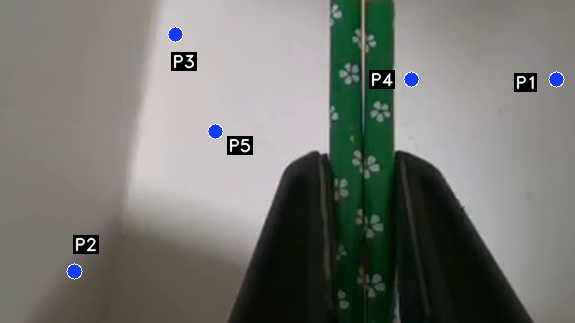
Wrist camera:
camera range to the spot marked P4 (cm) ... 25.2
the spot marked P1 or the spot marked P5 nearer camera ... spot marked P1
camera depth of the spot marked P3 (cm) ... 27.5
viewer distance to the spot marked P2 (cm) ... 27.5
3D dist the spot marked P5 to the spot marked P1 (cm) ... 15.8
